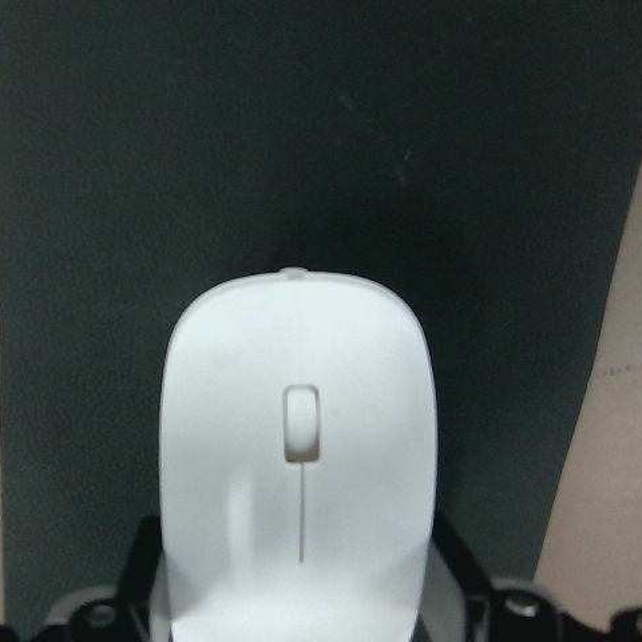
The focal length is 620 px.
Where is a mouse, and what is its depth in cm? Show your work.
Pixel: (297, 413)
Endpoints: (159, 454), (435, 454)
Size in the image = 435 - 159 = 276 px
Real size ~ 6.0 cm
Depth = focal length * real size / size in the image = 620 * 6.0 / 276 = 13.5 cm
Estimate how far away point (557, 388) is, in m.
0.174
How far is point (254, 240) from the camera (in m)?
0.155
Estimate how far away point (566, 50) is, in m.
0.146
